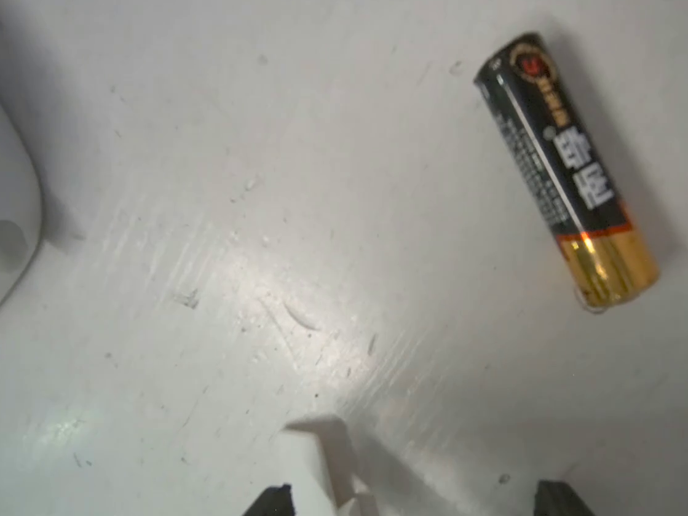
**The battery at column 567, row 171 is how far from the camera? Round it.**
The depth is 8 cm.

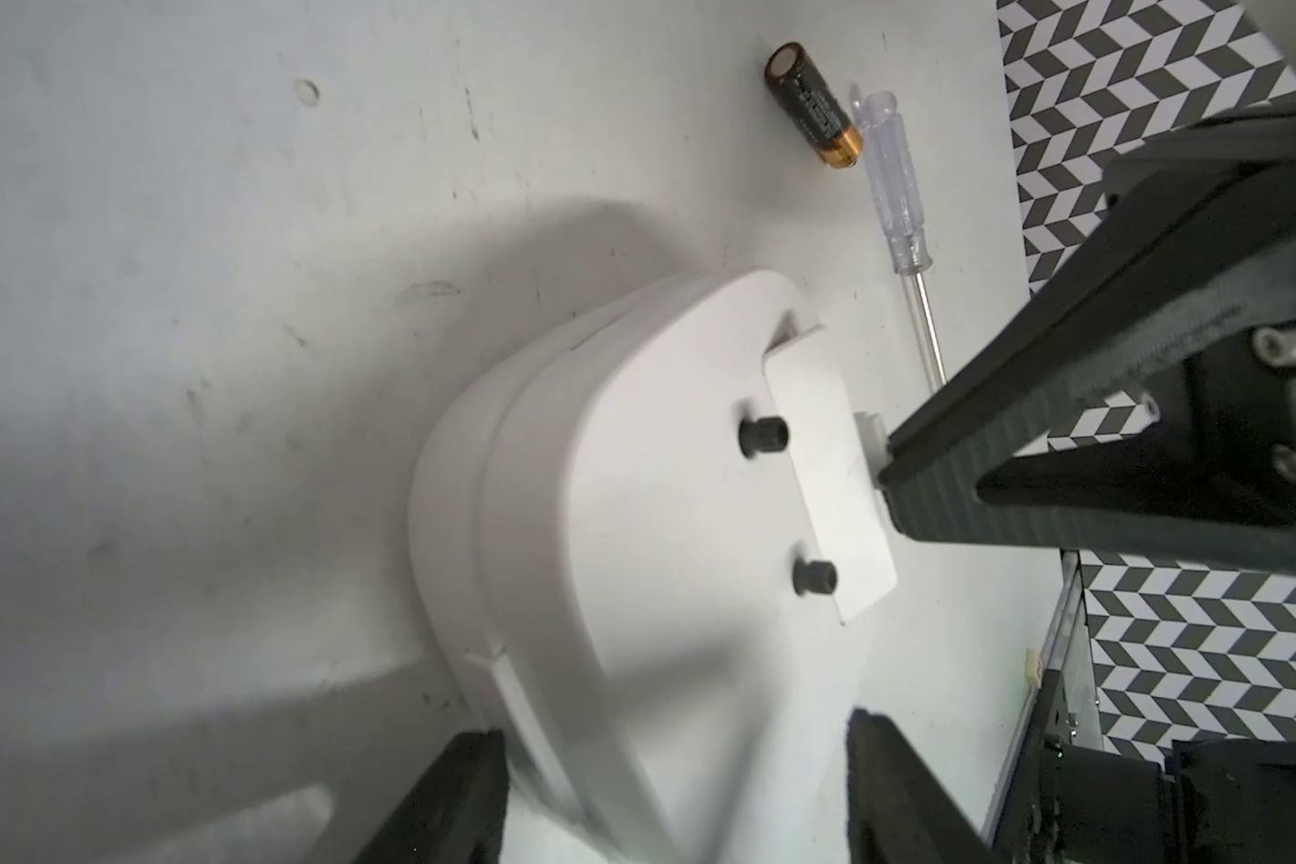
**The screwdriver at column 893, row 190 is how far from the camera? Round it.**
The depth is 27 cm.

